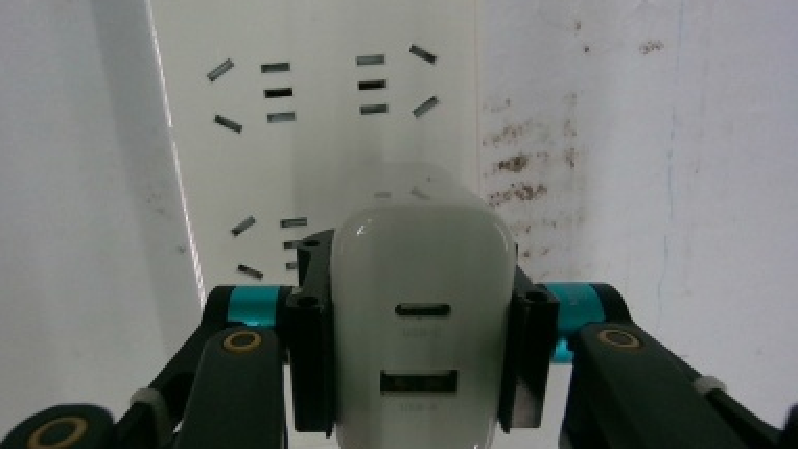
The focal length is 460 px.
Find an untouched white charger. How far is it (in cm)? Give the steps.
Pixel: (425, 245)
Endpoints: (335, 317), (506, 317)
Size in the image = 506 - 335 = 171 px
True size ≈ 3.0 cm
Distance from the camera = focal length · true size / size in the image = 460 · 3.0 / 171 = 8.1 cm
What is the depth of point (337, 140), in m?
0.126
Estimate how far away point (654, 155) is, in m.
0.165
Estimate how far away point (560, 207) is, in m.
0.166
